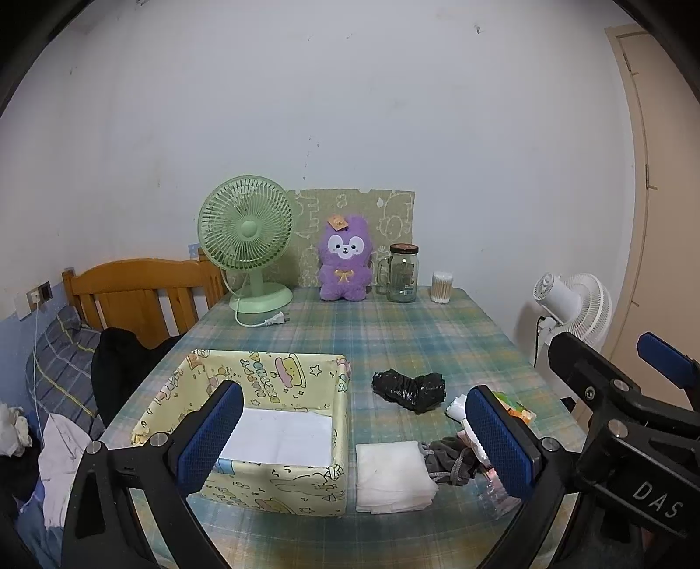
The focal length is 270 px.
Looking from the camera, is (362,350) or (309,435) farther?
(362,350)

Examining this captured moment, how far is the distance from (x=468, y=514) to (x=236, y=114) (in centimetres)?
95.1

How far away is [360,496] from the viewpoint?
20.5 cm

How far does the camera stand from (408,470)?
0.743 feet

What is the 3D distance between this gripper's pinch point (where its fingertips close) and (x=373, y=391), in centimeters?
26.9

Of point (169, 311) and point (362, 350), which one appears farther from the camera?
point (169, 311)

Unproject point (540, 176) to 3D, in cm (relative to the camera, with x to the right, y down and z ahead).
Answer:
(60.9, -42.4, 64.3)

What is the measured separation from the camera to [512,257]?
2.478ft

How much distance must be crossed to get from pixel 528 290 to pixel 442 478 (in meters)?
0.81

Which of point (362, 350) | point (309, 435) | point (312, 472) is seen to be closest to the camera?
point (312, 472)

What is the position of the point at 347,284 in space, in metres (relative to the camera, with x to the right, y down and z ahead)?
(-0.014, -0.054, 0.667)

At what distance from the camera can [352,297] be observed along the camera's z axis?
68.6 cm

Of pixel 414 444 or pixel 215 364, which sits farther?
pixel 215 364

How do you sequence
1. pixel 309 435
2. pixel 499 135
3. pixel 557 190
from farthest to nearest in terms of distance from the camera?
pixel 557 190
pixel 499 135
pixel 309 435

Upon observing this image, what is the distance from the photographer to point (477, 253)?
752 mm

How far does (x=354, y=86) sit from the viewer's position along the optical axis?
0.55 m

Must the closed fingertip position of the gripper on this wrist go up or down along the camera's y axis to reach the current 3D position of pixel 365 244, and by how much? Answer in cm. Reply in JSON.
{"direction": "up", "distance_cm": 19.3}

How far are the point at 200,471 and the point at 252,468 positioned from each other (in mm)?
117

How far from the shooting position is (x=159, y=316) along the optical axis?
2.603 feet

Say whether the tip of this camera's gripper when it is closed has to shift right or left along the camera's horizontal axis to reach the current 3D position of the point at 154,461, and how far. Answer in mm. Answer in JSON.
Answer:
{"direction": "left", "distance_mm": 57}

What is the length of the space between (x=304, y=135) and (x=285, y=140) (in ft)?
0.18

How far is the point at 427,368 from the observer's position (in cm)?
42.9

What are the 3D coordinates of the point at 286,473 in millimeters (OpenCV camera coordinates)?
(-47, 118, 160)

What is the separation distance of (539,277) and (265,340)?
891 mm

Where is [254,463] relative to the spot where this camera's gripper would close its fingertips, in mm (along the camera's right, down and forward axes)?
(-71, 80, 33)

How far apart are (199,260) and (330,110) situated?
57.0cm

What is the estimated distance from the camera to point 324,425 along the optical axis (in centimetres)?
30.3
